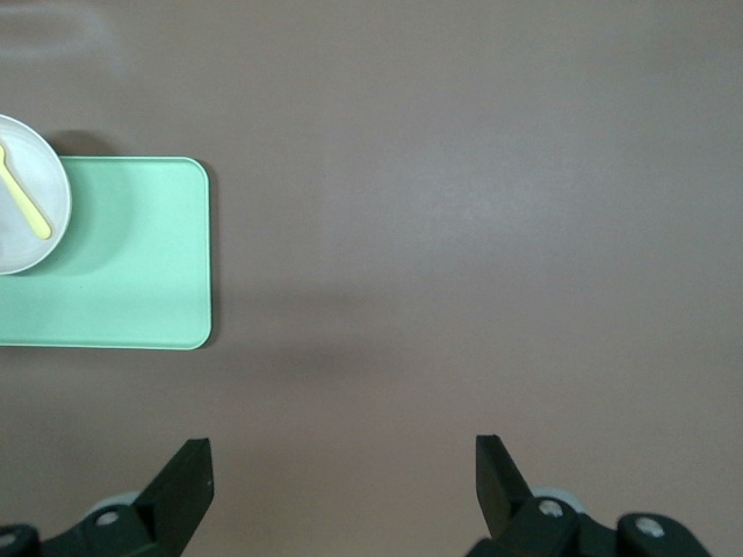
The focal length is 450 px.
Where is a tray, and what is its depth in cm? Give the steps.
Location: (124, 283)
Endpoints: (105, 157), (105, 347)
Apparent span = 347 - 157 = 190 px
Actual span ~ 26.8 cm
Depth = focal length * actual span / apparent span = 450 * 26.8 / 190 = 63.5 cm
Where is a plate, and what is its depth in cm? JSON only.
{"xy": [31, 161], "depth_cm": 61.0}
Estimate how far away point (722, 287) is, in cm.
60.0
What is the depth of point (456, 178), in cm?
60.1
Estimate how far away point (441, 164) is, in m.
0.60
